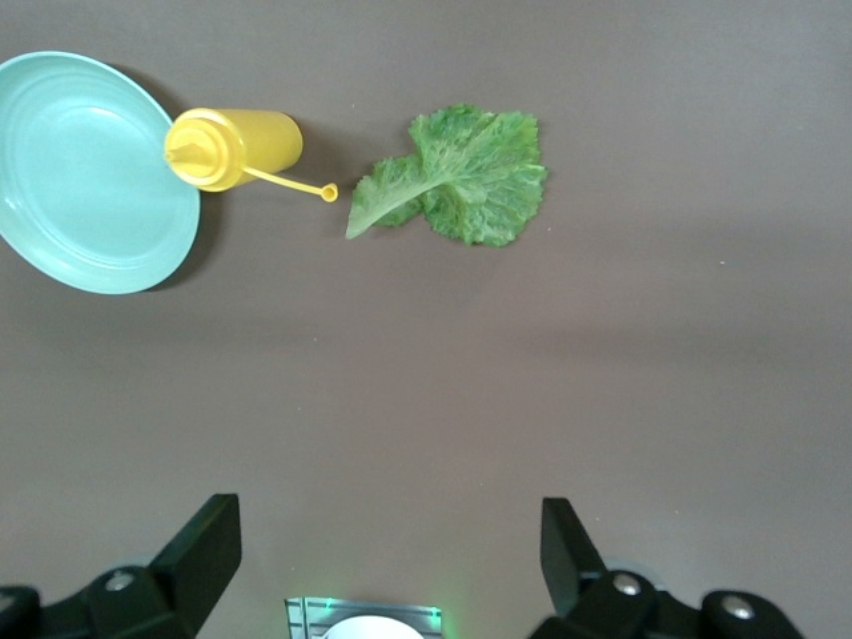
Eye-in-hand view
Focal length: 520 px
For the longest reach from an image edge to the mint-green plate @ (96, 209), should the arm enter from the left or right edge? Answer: Right.
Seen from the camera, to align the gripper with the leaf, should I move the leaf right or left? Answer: Left.
